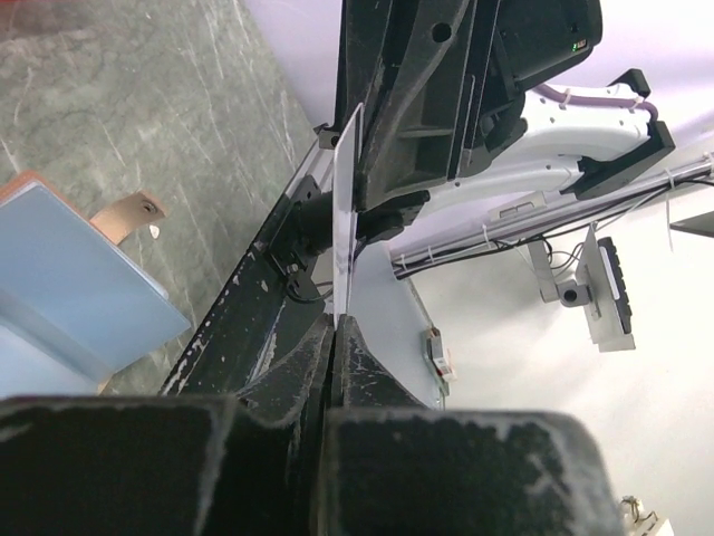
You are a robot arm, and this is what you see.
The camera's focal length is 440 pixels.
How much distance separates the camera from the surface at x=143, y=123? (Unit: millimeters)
341 mm
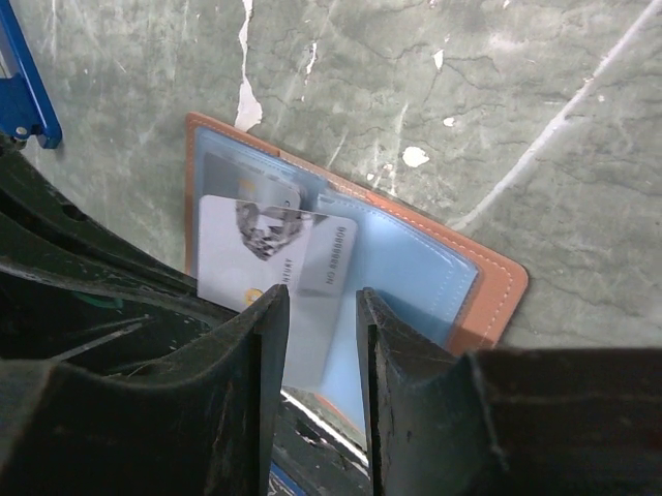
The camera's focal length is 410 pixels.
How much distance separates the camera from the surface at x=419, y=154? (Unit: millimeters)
127 mm
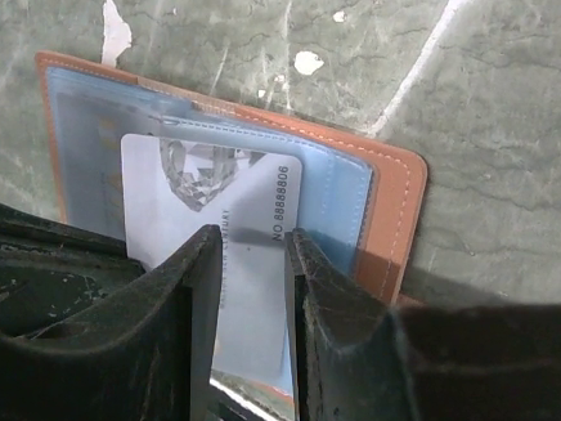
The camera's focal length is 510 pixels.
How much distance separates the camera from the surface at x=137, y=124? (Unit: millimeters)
166 mm
